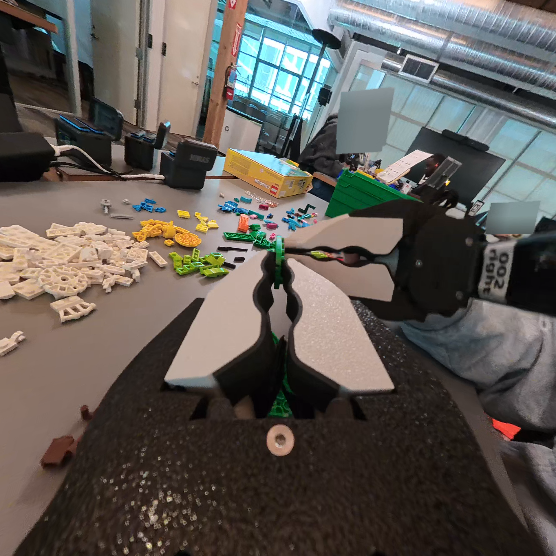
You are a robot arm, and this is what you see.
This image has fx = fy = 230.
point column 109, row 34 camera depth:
3.37 m
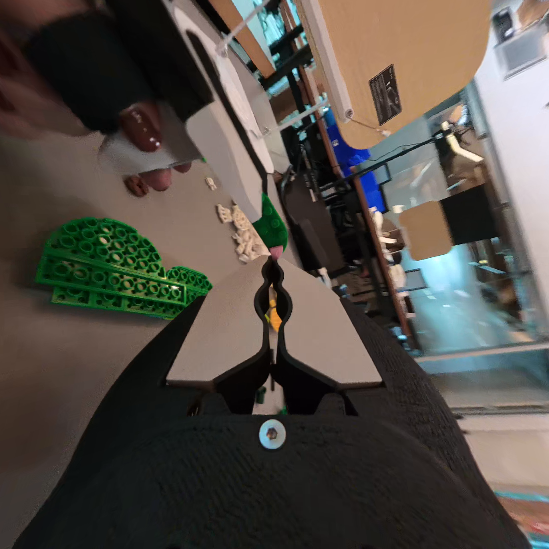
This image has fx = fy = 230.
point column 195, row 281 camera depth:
0.19 m
